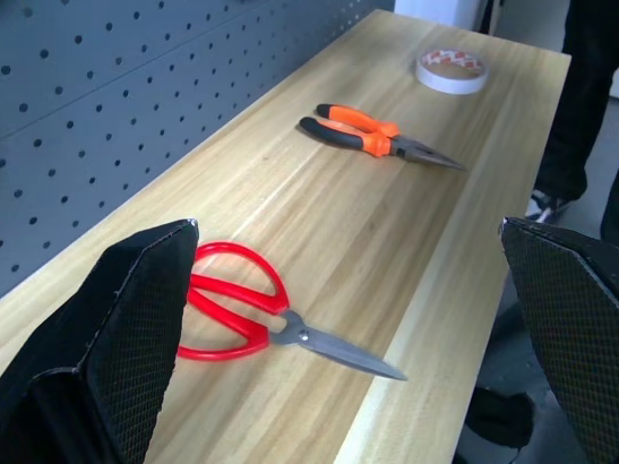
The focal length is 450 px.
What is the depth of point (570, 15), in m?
0.917
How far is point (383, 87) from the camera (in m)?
0.507
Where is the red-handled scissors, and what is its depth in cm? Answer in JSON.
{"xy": [315, 340], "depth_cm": 27.5}
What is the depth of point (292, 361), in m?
0.268
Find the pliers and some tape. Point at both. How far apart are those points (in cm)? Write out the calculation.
Pliers: pixel (350, 129), depth ≈ 44.4 cm
Tape: pixel (448, 70), depth ≈ 52.2 cm
Gap in the image plane ≈ 14.8 cm
Depth gap = 52.2 − 44.4 = 7.8 cm
Distance = √(gap in the image plane² + depth gap²) = √(14.8² + 7.8²) = 16.7 cm
